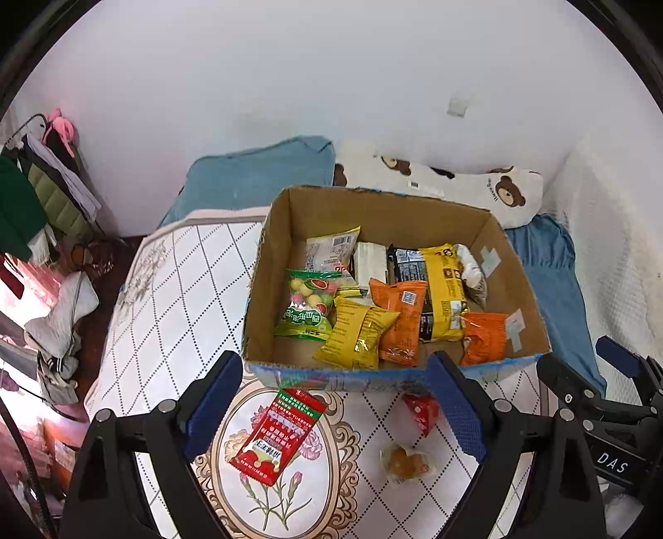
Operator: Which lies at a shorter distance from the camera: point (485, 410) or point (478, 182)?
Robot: point (485, 410)
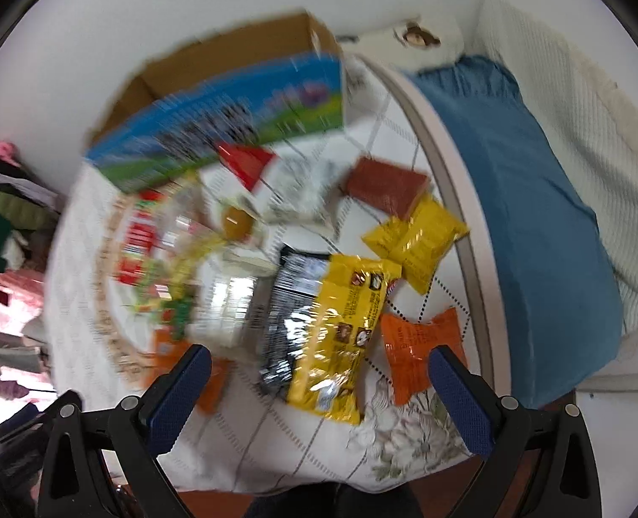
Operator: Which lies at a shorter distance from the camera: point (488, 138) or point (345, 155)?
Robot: point (345, 155)
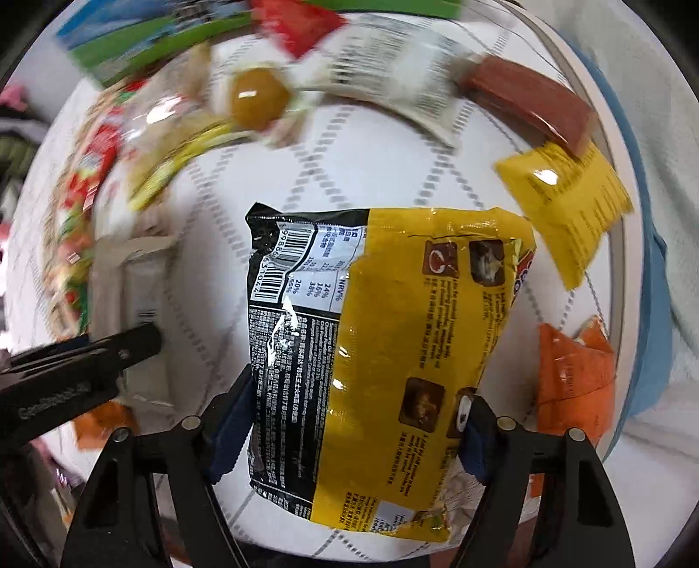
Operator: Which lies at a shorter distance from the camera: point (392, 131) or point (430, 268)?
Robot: point (430, 268)
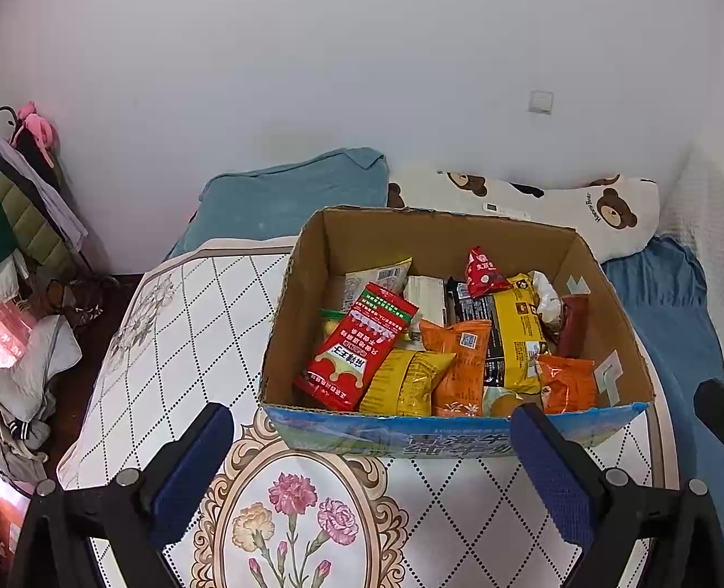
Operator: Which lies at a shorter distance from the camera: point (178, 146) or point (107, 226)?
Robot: point (178, 146)
